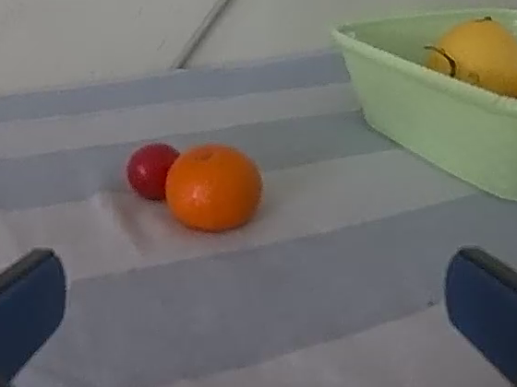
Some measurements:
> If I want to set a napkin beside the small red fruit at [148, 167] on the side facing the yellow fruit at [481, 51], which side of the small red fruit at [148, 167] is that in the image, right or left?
Right.
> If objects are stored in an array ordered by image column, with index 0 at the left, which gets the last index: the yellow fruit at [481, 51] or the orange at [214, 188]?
The yellow fruit.
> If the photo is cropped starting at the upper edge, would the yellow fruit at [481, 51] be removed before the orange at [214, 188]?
Yes.
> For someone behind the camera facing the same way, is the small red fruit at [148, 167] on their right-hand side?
No.
